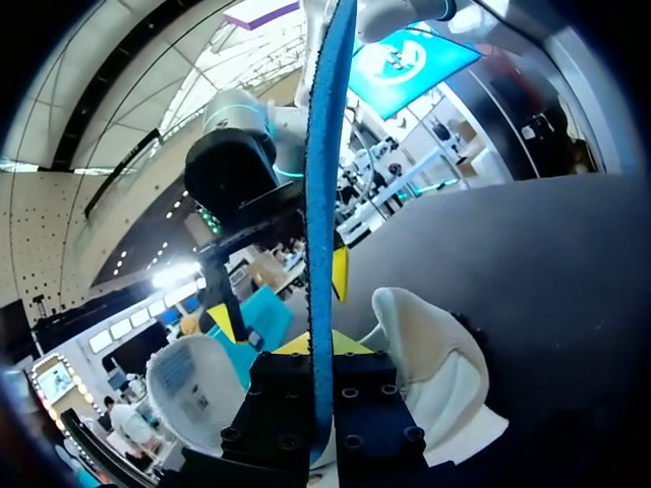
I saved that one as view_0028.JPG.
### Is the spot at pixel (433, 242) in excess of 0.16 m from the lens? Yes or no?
Yes.

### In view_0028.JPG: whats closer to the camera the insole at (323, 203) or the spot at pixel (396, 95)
The insole at (323, 203).

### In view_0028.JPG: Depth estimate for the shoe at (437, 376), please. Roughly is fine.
0.07 m.

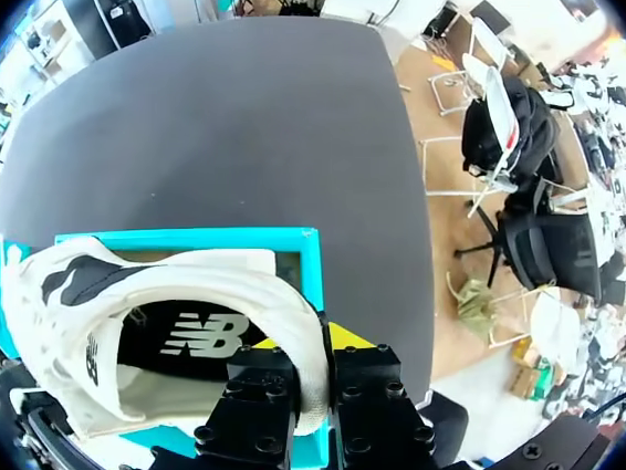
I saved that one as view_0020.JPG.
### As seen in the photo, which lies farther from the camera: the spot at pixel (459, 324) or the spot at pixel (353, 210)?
The spot at pixel (459, 324).

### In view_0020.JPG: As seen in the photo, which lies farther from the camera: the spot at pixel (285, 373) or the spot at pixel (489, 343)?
The spot at pixel (489, 343).

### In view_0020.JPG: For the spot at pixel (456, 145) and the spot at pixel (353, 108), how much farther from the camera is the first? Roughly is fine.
0.94 m.

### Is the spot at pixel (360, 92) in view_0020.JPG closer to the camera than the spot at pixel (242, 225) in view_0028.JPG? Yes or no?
No.

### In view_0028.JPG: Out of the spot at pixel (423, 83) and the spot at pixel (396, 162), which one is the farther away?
The spot at pixel (396, 162).

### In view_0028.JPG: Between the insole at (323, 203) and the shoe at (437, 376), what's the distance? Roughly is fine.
0.08 m.

